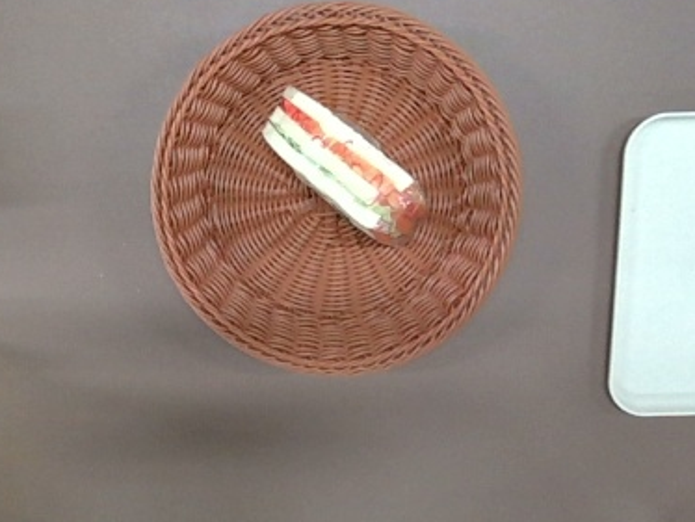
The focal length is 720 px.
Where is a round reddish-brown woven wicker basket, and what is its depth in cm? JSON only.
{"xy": [266, 261], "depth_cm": 62.7}
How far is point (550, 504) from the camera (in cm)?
68.1
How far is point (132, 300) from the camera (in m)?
0.65
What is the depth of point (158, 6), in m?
0.59
